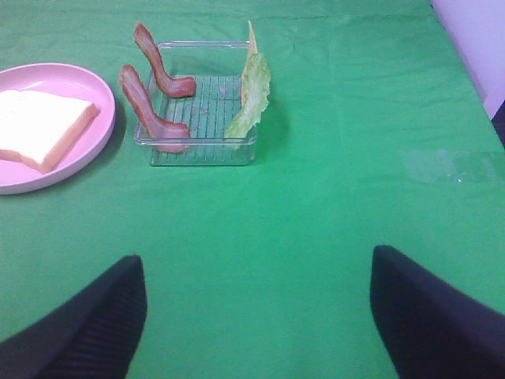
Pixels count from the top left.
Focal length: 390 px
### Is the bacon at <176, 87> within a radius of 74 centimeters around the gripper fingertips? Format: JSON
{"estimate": true}

